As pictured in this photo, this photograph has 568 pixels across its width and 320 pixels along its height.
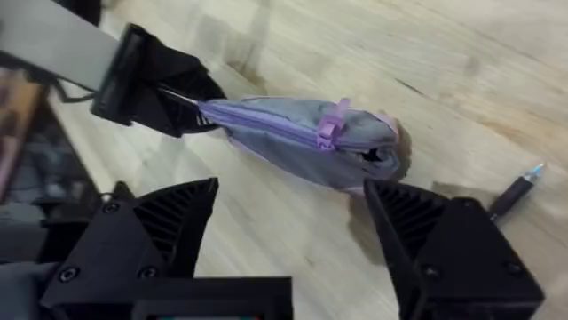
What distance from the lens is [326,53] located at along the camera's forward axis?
1.204 feet

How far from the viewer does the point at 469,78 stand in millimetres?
280

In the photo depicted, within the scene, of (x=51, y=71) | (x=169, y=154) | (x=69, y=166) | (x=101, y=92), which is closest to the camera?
(x=51, y=71)

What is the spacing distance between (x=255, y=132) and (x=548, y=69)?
23.7 centimetres

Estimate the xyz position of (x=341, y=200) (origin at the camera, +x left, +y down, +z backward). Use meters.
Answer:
(-0.056, 0.048, -0.344)

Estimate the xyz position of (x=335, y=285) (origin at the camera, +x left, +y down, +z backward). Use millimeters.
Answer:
(-50, 137, -342)

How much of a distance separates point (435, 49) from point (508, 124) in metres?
0.092

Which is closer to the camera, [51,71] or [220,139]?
[51,71]

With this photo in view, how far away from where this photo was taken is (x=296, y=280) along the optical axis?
0.370m

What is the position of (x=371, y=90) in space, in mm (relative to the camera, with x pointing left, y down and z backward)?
(-85, -66, -332)

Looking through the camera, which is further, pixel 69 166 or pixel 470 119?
pixel 69 166

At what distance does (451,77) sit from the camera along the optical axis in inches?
11.39

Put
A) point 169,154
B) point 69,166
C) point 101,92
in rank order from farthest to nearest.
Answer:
point 69,166 → point 169,154 → point 101,92

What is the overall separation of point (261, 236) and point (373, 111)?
0.664 feet

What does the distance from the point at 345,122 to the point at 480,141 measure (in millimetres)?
119

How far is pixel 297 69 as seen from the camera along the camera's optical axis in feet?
1.276

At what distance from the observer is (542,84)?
9.87 inches

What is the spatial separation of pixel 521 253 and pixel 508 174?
0.062 meters

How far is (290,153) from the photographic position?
0.278m

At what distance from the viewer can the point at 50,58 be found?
0.936 feet

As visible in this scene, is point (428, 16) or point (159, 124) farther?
point (159, 124)

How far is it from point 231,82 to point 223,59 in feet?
0.134

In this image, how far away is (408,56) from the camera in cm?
31.2
